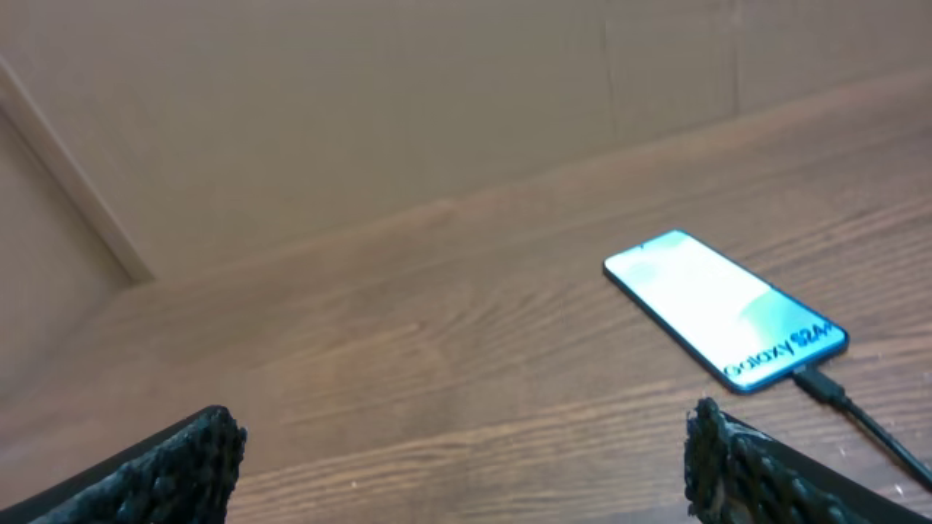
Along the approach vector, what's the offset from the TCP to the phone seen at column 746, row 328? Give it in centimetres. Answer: Roughly 17.3 cm
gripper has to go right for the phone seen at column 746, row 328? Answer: Yes
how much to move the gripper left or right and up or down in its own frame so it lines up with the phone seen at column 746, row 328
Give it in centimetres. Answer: Right by 17.3 cm, then down by 9.2 cm
